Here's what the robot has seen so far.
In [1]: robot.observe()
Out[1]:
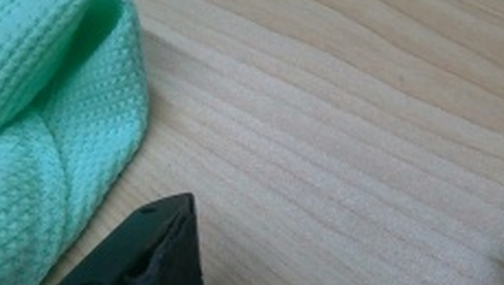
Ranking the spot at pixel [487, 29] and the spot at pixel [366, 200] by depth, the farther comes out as the spot at pixel [487, 29].
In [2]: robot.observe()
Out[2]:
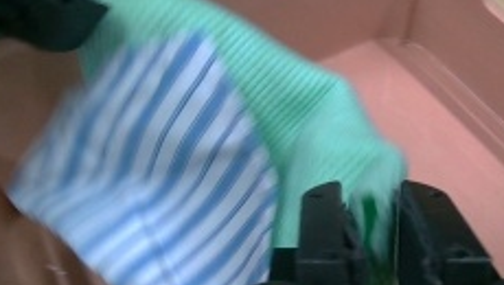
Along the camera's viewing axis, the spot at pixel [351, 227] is eighty-eight millimetres out.
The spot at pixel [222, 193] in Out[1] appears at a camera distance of one hundred eighteen millimetres.
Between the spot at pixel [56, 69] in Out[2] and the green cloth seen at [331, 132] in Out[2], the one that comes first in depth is the green cloth seen at [331, 132] in Out[2].
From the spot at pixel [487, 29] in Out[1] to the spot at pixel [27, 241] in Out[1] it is one hundred thirty-four millimetres.
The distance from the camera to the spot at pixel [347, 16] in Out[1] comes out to one hundred forty-seven millimetres.
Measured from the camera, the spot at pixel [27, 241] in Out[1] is one hundred ten millimetres away.
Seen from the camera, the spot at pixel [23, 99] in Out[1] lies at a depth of one hundred twenty-four millimetres.
